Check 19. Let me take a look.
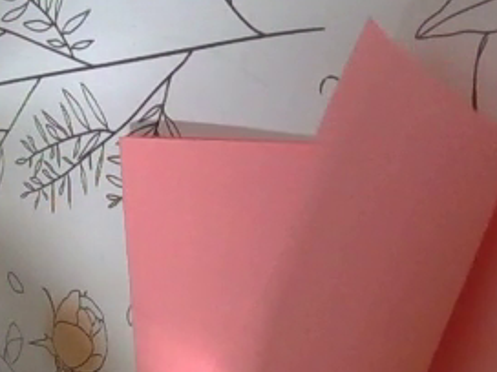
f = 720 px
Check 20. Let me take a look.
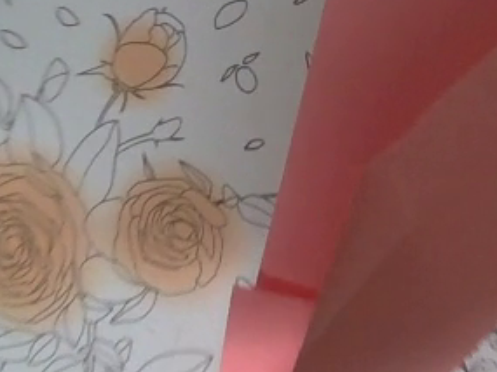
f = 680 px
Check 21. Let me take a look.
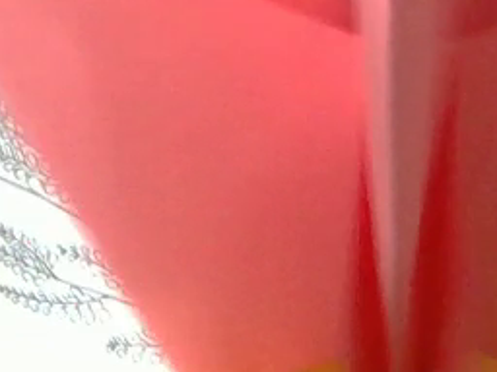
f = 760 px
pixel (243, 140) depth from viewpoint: 10.0 cm.
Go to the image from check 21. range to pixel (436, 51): 8.7 cm.
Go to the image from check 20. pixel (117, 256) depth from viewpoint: 15.8 cm.
